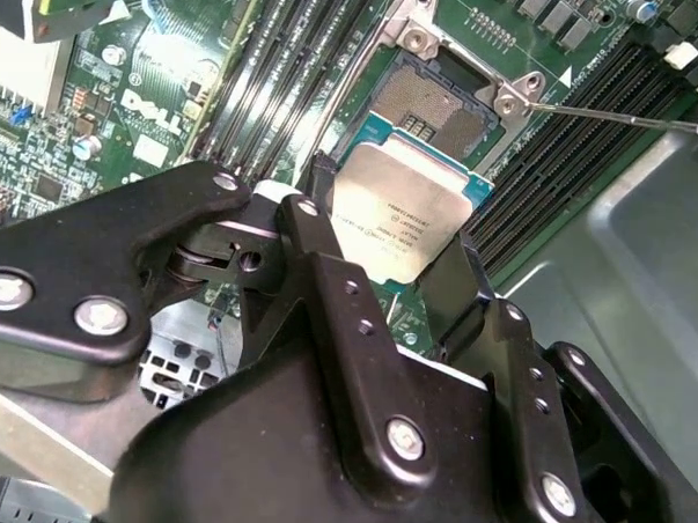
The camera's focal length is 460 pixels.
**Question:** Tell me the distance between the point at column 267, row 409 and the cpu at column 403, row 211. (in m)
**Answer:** 0.09

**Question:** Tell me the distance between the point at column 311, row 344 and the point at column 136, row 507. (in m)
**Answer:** 0.04

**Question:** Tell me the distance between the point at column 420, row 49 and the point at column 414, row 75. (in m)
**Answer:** 0.01

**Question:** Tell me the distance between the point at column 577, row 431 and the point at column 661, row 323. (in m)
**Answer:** 0.08

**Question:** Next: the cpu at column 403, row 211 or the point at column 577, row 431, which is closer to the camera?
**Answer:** point at column 577, row 431

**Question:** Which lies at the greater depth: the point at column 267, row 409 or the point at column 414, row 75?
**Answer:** point at column 414, row 75

